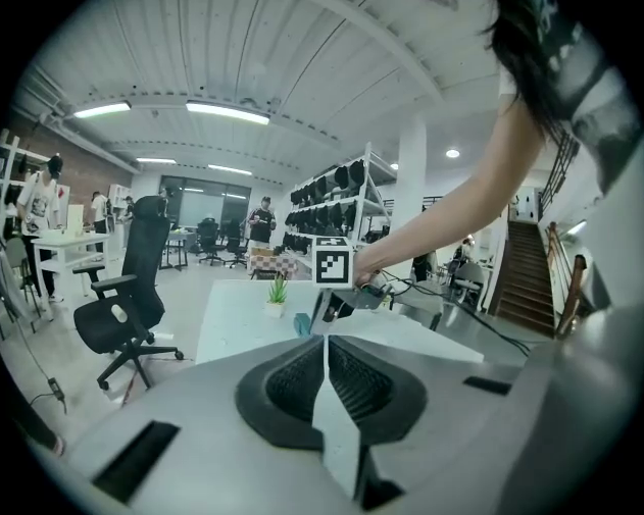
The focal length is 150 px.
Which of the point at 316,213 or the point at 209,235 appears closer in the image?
the point at 316,213

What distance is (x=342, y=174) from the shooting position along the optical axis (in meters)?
1.51

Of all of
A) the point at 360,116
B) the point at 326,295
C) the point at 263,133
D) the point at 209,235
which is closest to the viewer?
the point at 326,295

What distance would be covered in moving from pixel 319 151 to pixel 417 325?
3621 millimetres

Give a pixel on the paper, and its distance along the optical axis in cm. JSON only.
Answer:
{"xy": [403, 338], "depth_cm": 39.7}

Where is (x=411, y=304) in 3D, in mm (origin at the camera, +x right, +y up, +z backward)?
(824, -433, -1263)

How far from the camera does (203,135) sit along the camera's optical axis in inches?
91.72

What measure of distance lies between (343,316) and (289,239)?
2592 mm

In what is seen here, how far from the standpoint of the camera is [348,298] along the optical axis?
246 millimetres

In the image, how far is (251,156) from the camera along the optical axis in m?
3.43

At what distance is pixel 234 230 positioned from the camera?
11.553ft

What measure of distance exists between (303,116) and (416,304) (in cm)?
301.2

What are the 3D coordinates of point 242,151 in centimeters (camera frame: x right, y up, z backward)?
(-200.2, 267.0, -316.5)

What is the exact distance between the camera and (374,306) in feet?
0.92

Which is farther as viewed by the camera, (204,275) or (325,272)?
(204,275)

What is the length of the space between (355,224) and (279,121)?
2.24m

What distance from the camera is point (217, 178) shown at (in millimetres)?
4108

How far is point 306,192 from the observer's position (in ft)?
7.74
